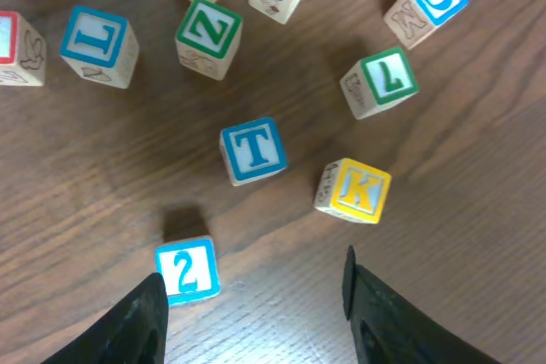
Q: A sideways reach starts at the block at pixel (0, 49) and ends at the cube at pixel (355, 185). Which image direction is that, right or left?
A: right
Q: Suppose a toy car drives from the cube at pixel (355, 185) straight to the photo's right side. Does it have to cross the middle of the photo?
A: no
